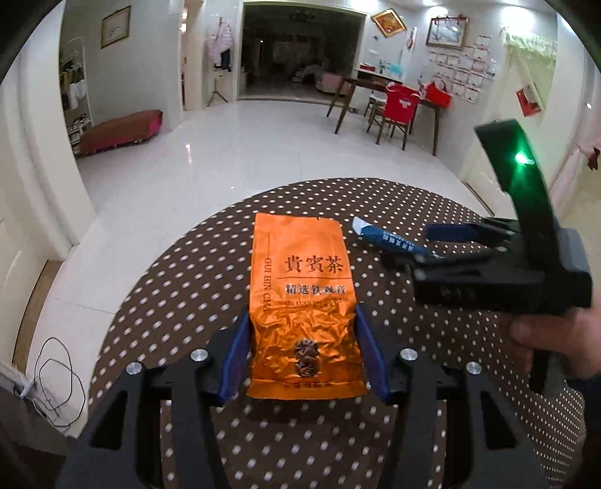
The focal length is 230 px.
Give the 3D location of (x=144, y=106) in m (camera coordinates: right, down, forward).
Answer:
(-2.019, -1.866, 2.005)

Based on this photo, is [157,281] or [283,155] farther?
[283,155]

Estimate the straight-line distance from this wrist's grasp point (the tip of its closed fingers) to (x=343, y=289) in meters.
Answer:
0.027

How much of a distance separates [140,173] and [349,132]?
247.7cm

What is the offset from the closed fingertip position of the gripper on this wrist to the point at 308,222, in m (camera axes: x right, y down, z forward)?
(0.005, -0.056, 0.031)

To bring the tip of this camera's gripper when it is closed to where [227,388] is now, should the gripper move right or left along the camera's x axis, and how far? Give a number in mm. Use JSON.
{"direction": "left", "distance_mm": 27}

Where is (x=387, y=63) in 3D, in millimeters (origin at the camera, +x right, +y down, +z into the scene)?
(1563, -3513, 3028)

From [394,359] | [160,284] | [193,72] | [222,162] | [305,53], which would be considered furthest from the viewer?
[305,53]

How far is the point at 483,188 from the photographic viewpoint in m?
2.015

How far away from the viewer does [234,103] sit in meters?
3.413

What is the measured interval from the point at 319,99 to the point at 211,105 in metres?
2.078

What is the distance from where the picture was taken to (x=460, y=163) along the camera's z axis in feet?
7.329

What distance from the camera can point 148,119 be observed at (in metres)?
1.908

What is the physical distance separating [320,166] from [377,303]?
188.2 centimetres

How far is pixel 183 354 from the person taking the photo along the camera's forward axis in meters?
0.128

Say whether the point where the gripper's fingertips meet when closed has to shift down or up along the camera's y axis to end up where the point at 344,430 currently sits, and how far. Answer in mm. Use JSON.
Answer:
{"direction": "down", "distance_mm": 72}

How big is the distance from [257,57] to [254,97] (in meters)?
1.142

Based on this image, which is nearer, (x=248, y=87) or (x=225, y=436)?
(x=225, y=436)

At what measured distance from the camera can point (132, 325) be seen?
13.3 cm

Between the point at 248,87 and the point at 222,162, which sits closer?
the point at 222,162

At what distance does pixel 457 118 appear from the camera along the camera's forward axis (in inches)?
83.36

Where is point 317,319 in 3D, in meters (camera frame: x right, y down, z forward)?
(0.008, 0.034, 0.118)

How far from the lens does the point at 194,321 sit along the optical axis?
146 millimetres

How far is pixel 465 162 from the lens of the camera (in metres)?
2.148

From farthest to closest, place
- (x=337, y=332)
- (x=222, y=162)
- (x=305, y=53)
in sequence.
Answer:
(x=305, y=53), (x=222, y=162), (x=337, y=332)

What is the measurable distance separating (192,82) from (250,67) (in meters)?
1.630

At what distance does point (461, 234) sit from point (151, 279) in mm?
294
